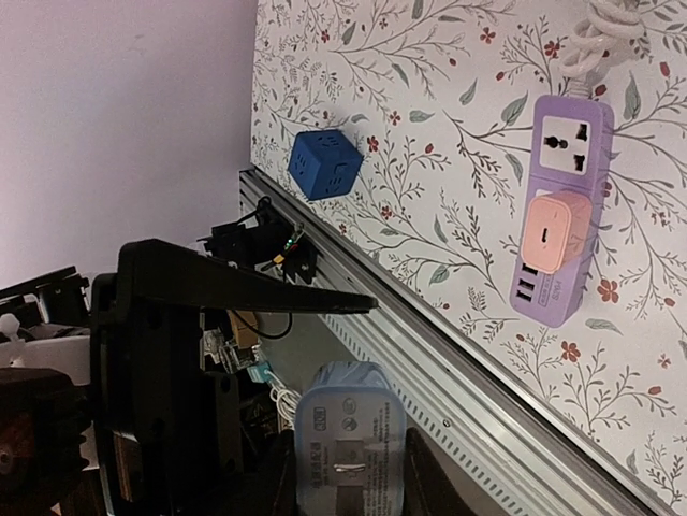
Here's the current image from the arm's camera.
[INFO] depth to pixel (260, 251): 57.7 cm
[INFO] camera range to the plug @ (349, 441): 8.2 cm
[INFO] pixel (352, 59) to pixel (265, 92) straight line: 24.6 cm
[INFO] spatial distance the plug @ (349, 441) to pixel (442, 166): 28.4 cm
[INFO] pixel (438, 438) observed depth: 41.4 cm
